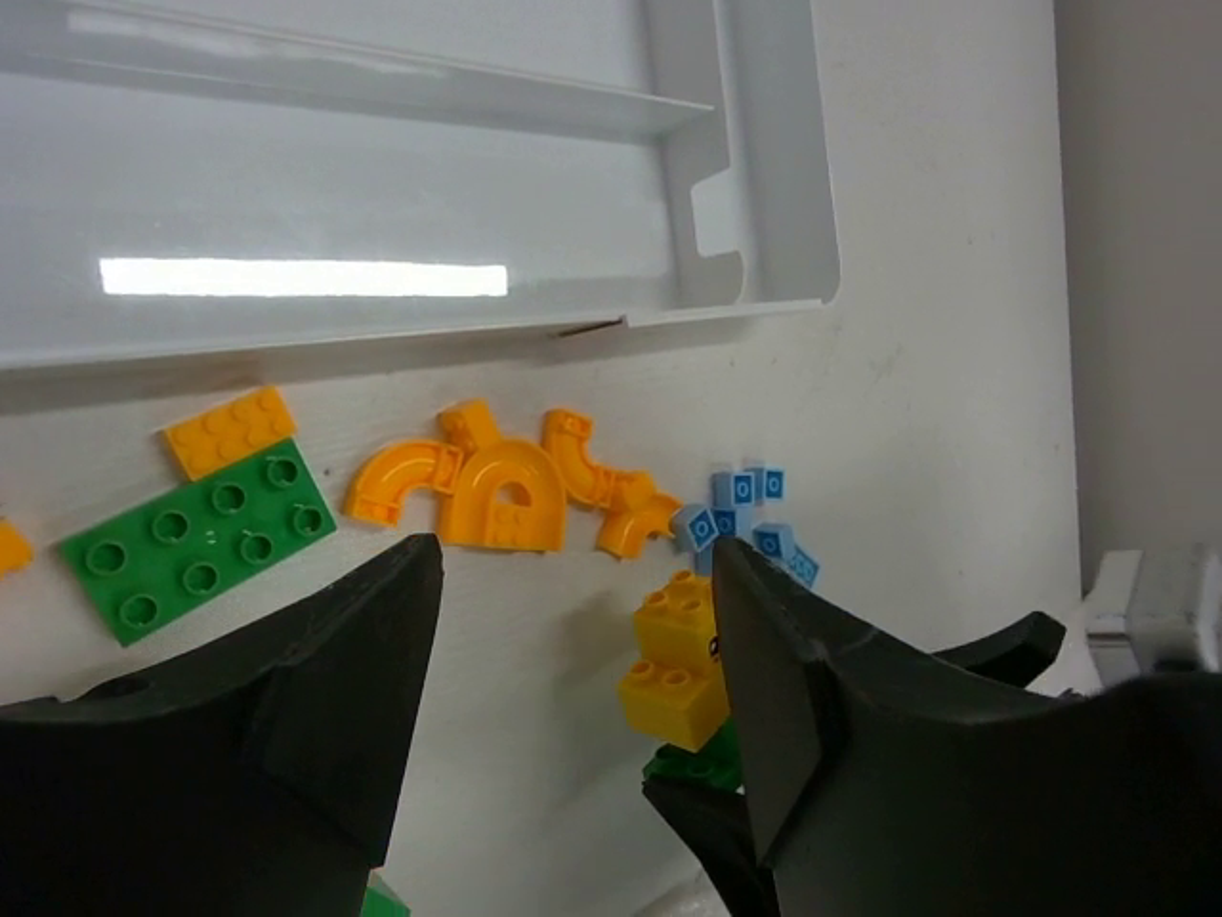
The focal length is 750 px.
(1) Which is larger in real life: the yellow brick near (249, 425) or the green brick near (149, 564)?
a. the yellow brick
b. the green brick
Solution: b.
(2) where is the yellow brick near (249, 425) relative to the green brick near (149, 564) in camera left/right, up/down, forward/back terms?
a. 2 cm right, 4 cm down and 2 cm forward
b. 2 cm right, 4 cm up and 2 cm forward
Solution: b.
